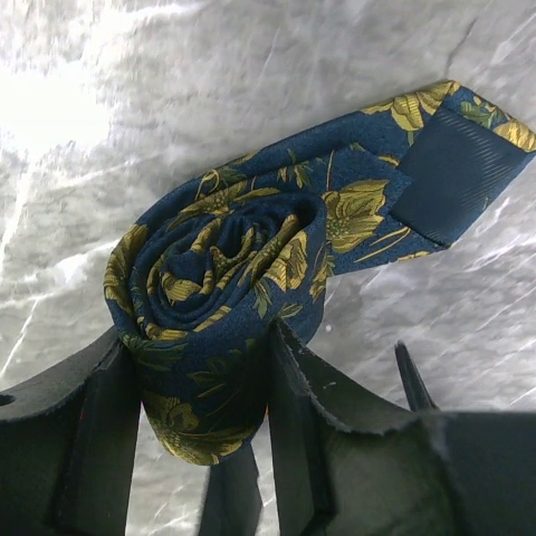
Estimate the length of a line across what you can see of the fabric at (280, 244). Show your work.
Real size ~ 13.9 cm
Endpoints: (139, 383), (448, 82)
Apparent size = sqrt((448 - 139)**2 + (383 - 82)**2) = 431 px
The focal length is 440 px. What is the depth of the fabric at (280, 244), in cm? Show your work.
Depth = focal length * real size / apparent size = 440 * 13.9 / 431 = 14.2 cm
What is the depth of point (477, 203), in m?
0.17
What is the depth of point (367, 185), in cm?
15.6
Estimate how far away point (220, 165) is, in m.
0.16
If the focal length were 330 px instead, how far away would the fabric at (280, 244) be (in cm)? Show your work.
Depth = focal length * real size / apparent size = 330 * 13.9 / 431 = 10.6 cm
